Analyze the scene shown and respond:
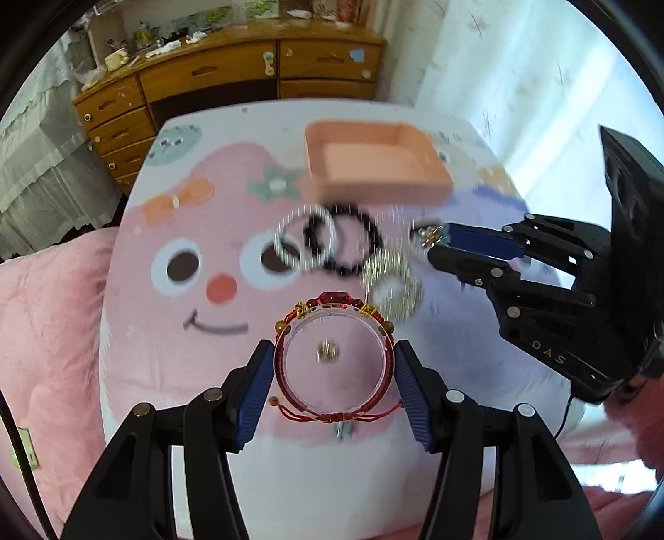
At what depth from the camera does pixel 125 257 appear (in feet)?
0.797

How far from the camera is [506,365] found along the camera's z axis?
238 mm

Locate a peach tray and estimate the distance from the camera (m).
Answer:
(373, 189), 0.271 m

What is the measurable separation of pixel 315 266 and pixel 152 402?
0.224m

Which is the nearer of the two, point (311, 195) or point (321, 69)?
point (311, 195)

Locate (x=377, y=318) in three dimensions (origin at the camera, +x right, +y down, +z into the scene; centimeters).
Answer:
(2.4, 1.9, 12.7)

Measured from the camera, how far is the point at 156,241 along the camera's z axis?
0.839 ft

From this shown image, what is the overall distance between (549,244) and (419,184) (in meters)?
0.177

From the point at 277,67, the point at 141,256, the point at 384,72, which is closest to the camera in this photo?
the point at 141,256

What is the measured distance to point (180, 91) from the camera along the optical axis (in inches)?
22.62

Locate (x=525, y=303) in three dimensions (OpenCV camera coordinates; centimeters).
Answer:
(10.2, 1.1, 10.5)

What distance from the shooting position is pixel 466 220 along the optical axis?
1.026 ft

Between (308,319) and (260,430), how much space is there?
142 millimetres

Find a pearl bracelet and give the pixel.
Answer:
[307,241]

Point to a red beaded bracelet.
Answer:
[332,298]

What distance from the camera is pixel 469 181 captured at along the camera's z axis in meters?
0.349

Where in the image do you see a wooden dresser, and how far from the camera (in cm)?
(233,79), 59.6 cm

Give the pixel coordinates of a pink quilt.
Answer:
(50, 312)

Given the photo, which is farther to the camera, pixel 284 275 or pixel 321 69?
pixel 321 69

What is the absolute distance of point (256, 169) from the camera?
31.0 centimetres

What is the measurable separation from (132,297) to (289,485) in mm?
257

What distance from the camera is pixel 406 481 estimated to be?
0.605ft

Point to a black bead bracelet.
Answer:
[356, 245]
